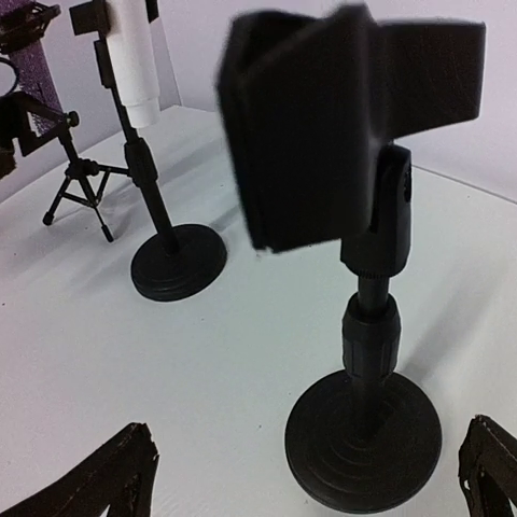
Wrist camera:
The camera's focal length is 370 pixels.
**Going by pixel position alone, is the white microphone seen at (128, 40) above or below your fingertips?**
In the image, the white microphone seen at (128, 40) is above the fingertips.

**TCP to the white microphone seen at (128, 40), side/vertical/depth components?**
About 12.0 cm to the left, 13.2 cm up and 18.7 cm forward.

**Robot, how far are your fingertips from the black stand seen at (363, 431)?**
The gap is 14.4 cm.

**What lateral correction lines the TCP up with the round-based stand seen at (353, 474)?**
3.0 cm to the right to line up with the round-based stand seen at (353, 474).

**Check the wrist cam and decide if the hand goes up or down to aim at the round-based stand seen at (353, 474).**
That's a move down.

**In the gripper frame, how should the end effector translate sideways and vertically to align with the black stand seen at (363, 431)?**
To center the black stand seen at (363, 431) on the tool axis, the gripper moves 3.7 cm to the right and 10.9 cm down.

